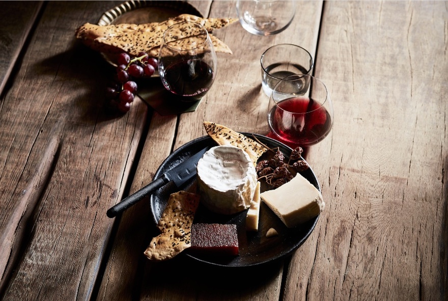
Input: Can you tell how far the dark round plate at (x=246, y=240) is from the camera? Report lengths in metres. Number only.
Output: 1.022
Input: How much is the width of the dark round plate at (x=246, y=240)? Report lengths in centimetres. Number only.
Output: 23.1
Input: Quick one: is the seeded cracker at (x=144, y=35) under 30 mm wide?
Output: No.
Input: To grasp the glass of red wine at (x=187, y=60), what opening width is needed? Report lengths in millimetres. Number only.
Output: 96
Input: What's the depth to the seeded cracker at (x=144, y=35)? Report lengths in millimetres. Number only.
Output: 1255
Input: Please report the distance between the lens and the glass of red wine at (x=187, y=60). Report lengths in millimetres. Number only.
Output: 1170
